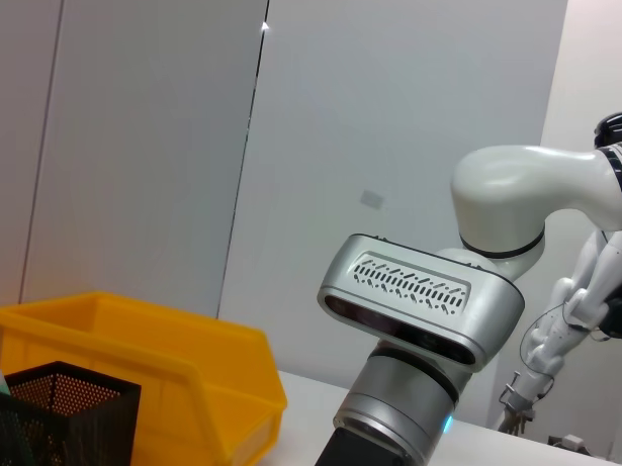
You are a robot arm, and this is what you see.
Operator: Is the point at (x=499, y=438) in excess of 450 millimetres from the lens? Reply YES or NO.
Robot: YES
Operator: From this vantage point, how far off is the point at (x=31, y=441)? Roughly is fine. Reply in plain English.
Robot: About 354 millimetres.
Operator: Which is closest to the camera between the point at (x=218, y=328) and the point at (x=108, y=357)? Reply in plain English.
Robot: That would be the point at (x=108, y=357).
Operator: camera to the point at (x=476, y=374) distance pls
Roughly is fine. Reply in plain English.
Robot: The depth is 838 millimetres.
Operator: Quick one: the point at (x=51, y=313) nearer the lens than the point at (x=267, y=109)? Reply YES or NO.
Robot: YES
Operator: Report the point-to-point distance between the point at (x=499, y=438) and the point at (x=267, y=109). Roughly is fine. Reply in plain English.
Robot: About 539 millimetres.
